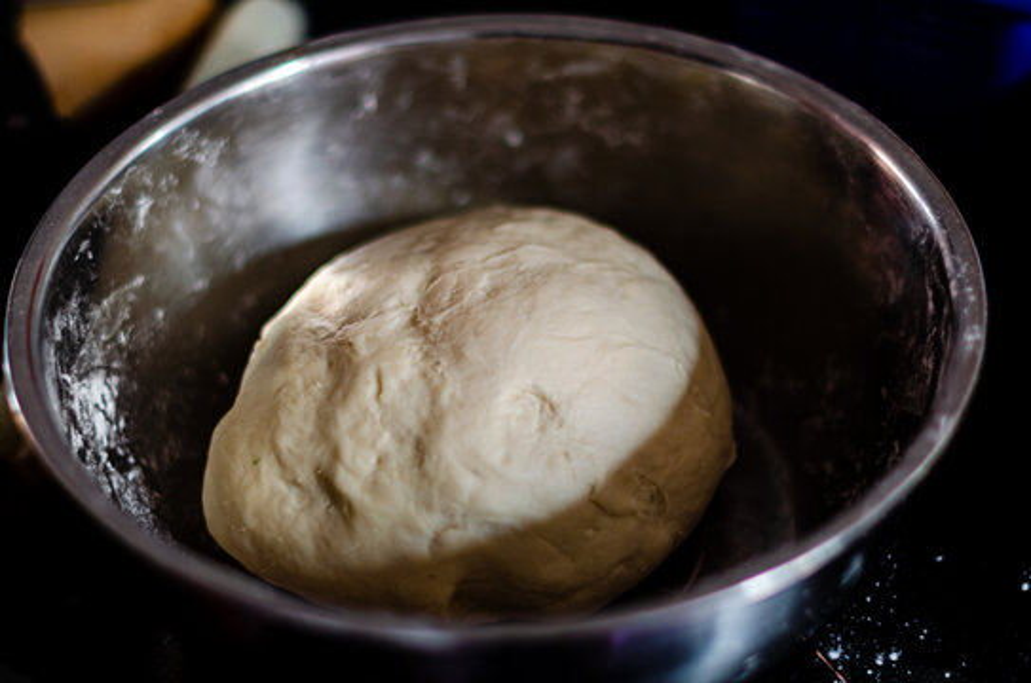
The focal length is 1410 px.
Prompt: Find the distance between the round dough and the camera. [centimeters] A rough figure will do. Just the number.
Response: 35

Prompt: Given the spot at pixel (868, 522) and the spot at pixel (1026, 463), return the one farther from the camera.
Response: spot at pixel (1026, 463)

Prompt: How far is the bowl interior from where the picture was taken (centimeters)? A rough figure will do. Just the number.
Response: 44

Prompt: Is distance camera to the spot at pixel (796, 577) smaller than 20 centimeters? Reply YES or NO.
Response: NO

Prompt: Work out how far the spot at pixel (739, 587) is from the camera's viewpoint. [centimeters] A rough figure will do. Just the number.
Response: 28

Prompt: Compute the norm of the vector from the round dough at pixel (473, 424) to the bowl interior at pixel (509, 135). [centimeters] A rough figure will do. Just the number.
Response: 13

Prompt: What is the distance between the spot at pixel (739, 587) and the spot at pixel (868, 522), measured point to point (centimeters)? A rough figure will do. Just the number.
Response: 3

